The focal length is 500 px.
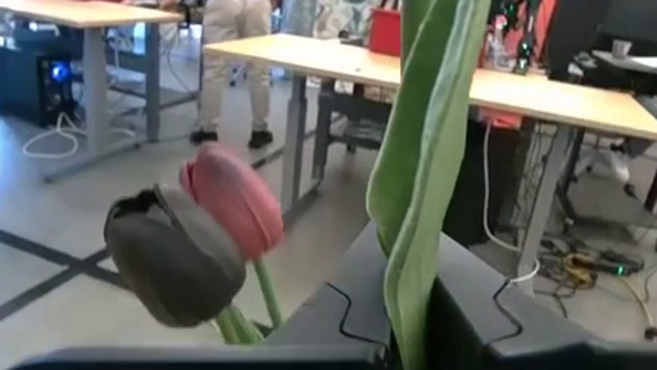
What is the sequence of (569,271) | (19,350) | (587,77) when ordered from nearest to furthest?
(19,350) → (569,271) → (587,77)

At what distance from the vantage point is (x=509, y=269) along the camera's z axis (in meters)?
2.266

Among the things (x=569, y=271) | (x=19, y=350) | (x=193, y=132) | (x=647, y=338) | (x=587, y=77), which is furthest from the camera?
(x=193, y=132)

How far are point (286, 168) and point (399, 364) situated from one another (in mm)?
2416

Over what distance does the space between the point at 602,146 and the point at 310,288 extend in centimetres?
244.0

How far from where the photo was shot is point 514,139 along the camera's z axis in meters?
2.348

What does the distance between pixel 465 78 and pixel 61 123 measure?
12.213ft

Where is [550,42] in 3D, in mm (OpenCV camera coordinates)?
(1228, -788, 2625)

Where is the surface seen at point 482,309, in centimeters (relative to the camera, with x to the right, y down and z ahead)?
(2.1, 1.7, 6.6)

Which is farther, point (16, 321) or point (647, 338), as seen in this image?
point (647, 338)

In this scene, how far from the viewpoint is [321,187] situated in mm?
2948

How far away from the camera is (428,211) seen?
0.240 ft

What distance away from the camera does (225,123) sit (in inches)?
150.76

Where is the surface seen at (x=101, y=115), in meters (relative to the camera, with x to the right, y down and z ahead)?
(-1.298, -0.403, 2.917)

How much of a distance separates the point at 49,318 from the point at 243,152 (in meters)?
1.773

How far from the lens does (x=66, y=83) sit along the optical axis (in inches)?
133.53

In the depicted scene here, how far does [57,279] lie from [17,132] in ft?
5.769

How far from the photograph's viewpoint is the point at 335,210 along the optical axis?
269.9cm

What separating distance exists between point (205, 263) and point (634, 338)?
7.422ft

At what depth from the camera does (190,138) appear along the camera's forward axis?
348.8cm

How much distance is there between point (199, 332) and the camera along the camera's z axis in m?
1.757

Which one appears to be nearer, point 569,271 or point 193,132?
point 569,271

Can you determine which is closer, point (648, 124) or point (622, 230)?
point (648, 124)
